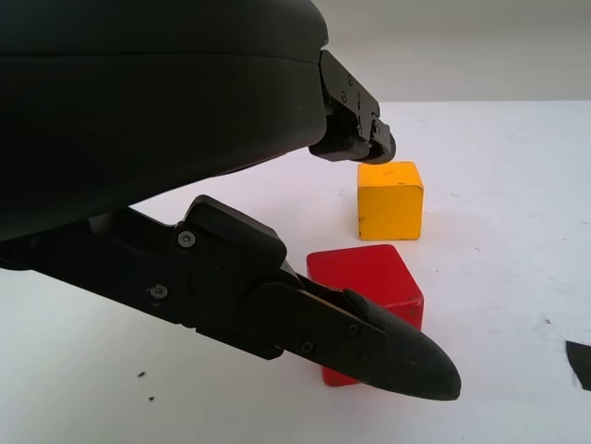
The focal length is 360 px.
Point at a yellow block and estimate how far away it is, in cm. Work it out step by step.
Location: (389, 187)
Opposite edges: (358, 201), (422, 201)
Size in pixels = 422 − 358 = 64 px
Actual size ≈ 4.5 cm
Depth = focal length × actual size / size in pixels = 360 × 4.5 / 64 = 25.3 cm
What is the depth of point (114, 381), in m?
0.196
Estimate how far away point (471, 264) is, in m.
0.256
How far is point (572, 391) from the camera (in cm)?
16.9
